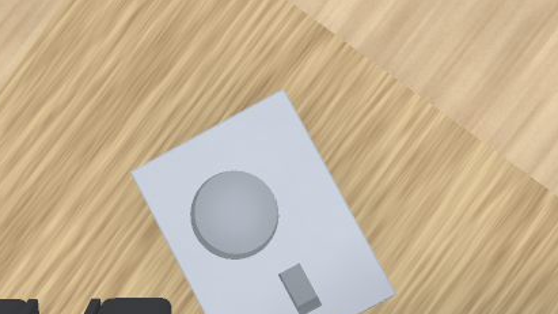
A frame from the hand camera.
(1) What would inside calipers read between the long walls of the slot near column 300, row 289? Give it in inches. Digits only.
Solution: 0.3
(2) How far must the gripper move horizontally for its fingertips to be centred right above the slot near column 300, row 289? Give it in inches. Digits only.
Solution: 1.8
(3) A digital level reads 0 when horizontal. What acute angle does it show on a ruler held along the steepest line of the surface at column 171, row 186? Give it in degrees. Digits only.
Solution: 0
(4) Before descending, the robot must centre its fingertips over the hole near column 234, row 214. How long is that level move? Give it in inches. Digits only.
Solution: 1.3
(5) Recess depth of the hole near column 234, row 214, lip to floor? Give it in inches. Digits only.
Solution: 0.4
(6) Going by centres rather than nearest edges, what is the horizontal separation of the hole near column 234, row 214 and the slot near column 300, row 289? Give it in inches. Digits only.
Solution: 1.1
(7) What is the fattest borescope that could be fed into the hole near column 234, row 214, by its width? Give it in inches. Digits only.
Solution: 1.0
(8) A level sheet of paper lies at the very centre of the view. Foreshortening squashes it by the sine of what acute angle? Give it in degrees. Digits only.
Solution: 88
